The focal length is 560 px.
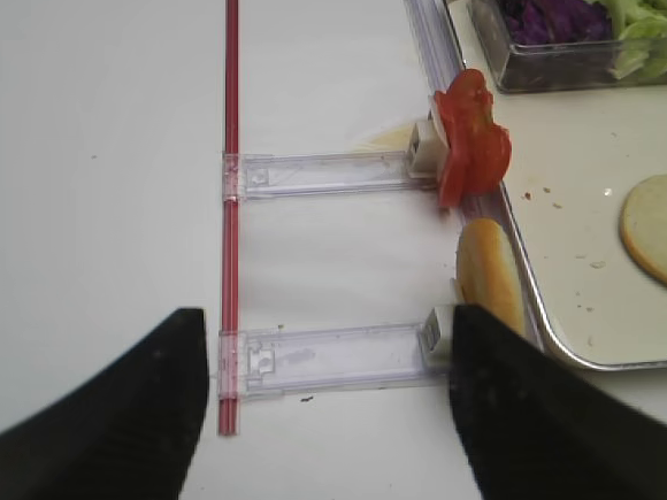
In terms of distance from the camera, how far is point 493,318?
4.34 inches

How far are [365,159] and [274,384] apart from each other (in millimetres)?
177

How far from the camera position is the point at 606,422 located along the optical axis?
2.94 inches

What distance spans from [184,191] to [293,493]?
0.686 feet

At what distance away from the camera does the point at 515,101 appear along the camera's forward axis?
0.45 m

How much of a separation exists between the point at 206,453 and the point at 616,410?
272 mm

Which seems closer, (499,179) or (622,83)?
(499,179)

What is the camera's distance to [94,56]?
0.46m

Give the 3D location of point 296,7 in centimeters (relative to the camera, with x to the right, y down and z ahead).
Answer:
(-3.4, -22.0, 50.0)

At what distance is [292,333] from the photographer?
34.6 centimetres

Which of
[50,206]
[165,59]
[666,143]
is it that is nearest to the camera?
[50,206]

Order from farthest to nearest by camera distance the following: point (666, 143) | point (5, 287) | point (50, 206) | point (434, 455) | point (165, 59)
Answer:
point (165, 59) > point (666, 143) > point (50, 206) > point (5, 287) > point (434, 455)

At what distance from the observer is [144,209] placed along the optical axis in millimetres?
387

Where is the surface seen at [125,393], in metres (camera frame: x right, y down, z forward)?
(-0.030, 0.021, 0.083)

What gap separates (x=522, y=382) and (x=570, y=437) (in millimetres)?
16

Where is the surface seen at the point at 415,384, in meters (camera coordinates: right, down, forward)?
(0.048, 0.078, 0.334)

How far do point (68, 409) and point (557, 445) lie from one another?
0.07 m

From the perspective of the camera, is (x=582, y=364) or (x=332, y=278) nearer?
(x=582, y=364)

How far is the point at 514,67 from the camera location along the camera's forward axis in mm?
432

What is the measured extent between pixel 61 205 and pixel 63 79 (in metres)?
0.12

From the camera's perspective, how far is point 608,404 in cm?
8.0

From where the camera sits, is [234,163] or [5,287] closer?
[5,287]

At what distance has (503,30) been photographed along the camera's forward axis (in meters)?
0.44
